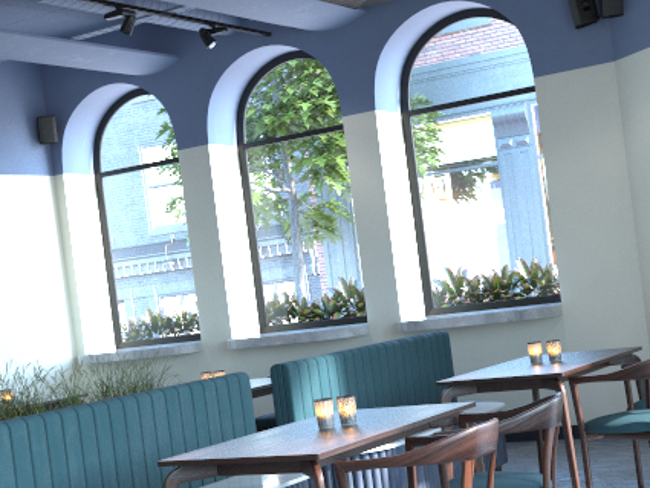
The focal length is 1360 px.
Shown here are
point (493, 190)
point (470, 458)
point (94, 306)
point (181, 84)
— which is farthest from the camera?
point (94, 306)

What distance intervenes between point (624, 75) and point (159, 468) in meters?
5.20

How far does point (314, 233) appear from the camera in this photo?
11.8 metres

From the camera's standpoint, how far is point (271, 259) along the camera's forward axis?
1197 centimetres

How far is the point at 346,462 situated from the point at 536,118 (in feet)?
21.4

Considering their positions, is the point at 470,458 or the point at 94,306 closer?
the point at 470,458

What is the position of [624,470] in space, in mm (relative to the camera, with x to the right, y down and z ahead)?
(1819, 1387, 8470)

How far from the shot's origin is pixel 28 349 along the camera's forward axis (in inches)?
465

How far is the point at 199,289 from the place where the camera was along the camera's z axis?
11740 millimetres

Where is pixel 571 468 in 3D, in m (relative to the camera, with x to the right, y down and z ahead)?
(1.24, 1.14, 6.99)

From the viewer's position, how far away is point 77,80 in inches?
484

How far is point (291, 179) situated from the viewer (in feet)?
38.9

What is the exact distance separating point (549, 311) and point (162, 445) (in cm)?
460

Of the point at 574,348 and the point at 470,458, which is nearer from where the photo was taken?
the point at 470,458

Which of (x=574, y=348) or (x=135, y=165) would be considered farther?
(x=135, y=165)

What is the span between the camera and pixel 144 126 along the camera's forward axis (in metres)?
12.6

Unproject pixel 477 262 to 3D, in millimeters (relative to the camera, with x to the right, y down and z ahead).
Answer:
(1214, 153, 11074)

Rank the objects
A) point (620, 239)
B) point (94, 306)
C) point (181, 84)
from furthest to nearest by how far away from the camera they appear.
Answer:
1. point (94, 306)
2. point (181, 84)
3. point (620, 239)

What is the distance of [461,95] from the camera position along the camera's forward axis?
437 inches

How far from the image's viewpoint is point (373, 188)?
35.9 ft

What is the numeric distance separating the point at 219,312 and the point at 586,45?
12.3ft

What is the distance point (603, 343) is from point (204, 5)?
12.4 feet

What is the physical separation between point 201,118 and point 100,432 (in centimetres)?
616
